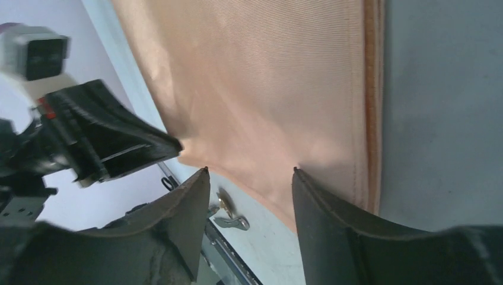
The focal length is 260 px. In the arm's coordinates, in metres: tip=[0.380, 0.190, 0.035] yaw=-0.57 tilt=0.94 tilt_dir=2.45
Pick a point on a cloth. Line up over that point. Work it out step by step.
Cloth: at (261, 69)
Going straight down, the gripper lands at: (276, 156)
Error right in the picture: about -0.014 m
Error up in the picture: about 0.054 m
Picture right, in the arm's axes = (cos(yaw), sin(yaw)) = (cos(-0.57), sin(-0.57)) = (0.842, -0.540)
Picture up, in the arm's axes = (-sin(yaw), cos(yaw)) = (0.540, 0.842)
Move = error right * picture right + error up * picture up = -0.014 * (0.842, -0.540) + 0.054 * (0.540, 0.842) = (0.017, 0.053) m
Target = tip + move = (0.380, 0.190) + (0.017, 0.053) = (0.397, 0.243) m
Distance to move = sqrt(0.017^2 + 0.053^2) = 0.056 m
Lined up before the move (within 0.02 m)? 0.056 >= 0.02, so no
